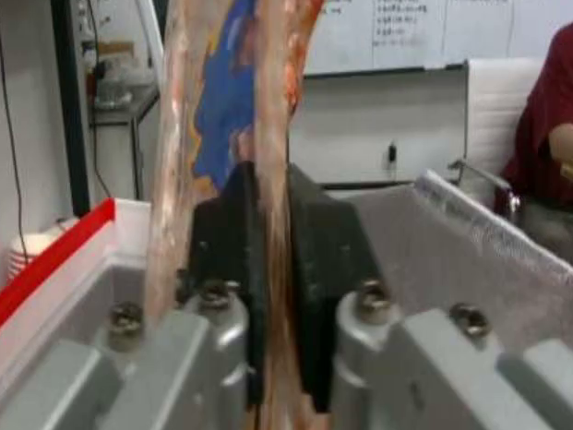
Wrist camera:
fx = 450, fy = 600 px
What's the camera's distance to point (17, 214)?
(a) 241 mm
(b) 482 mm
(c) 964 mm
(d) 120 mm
(c)
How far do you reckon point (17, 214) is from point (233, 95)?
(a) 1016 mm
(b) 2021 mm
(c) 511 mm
(a)
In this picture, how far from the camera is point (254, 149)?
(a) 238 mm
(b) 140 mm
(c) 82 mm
(b)
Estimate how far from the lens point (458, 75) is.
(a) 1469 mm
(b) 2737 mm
(b)
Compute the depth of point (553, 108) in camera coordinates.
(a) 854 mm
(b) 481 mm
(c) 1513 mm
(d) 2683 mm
(c)
